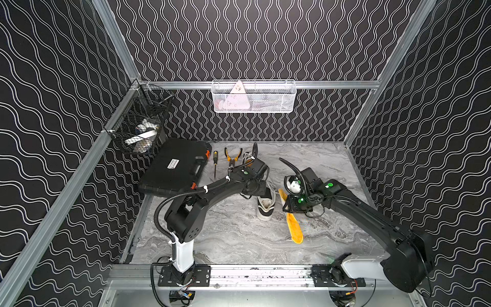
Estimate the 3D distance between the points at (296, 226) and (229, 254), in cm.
30.9
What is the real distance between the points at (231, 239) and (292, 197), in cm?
34.6
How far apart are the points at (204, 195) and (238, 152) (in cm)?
66.1
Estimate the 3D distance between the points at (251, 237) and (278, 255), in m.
0.138
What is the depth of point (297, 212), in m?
0.708
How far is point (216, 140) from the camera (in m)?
1.250
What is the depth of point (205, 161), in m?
1.100
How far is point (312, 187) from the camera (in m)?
0.629
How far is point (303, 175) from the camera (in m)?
0.642
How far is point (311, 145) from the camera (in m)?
1.218
